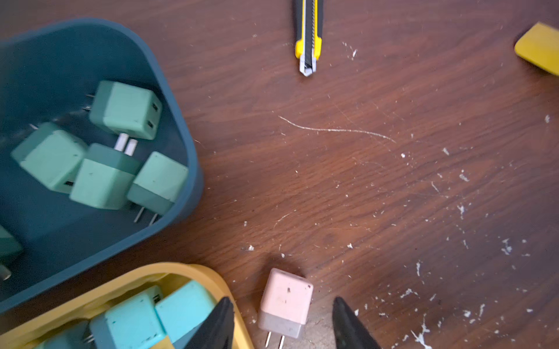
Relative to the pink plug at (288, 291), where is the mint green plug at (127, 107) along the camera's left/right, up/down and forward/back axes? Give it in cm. 14.4 centimetres left, 15.2 centimetres up, 0.5 centimetres forward
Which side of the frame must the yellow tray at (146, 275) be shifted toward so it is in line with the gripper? right
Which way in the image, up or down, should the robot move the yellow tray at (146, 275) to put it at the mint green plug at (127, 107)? up
